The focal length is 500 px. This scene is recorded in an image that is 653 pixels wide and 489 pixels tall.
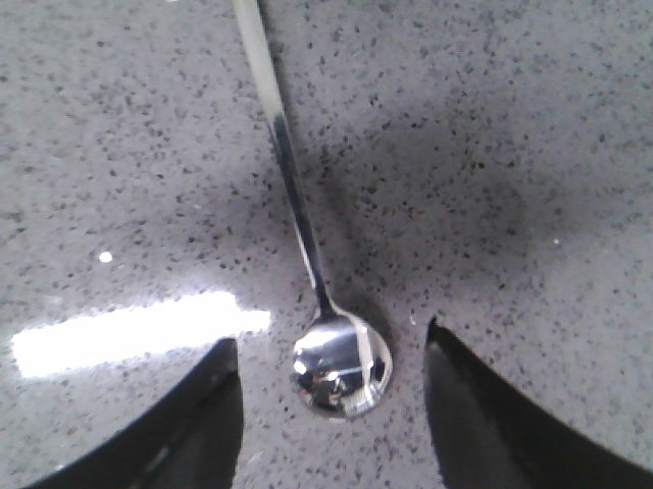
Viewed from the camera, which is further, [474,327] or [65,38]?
[474,327]

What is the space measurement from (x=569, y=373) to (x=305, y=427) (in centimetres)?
10.5

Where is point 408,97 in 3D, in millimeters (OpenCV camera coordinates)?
(30, -48, 180)

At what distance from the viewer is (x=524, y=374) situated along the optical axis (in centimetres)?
19.6

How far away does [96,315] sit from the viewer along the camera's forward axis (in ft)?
0.60

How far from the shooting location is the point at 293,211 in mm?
182

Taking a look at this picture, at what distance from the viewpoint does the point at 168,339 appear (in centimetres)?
18.6

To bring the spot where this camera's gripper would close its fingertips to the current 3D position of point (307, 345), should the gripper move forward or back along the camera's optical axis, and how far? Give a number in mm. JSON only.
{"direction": "forward", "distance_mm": 71}

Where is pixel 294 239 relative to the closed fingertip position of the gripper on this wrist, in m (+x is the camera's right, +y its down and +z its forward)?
(-0.014, -0.029, 0.068)

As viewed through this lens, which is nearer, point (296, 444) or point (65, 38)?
point (65, 38)

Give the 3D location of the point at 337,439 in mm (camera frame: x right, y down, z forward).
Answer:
(5, 80, 195)

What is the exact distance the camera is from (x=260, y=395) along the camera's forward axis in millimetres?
191

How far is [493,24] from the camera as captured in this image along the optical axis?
179 millimetres

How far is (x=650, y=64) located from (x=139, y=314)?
207mm

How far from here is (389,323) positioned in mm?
190

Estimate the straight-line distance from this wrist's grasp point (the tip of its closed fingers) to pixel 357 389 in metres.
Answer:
0.08

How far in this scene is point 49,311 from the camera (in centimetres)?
18.2

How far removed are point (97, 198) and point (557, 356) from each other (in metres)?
0.18

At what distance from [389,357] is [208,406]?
112mm

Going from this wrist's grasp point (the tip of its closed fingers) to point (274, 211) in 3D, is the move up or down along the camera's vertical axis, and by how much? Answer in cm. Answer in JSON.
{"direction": "up", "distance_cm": 4.0}

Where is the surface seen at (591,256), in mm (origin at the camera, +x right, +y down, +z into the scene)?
(101, 9, 192)

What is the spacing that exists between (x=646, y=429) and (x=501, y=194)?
113mm

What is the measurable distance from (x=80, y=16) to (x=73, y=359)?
0.395 ft

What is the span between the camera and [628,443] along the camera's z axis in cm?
20.2
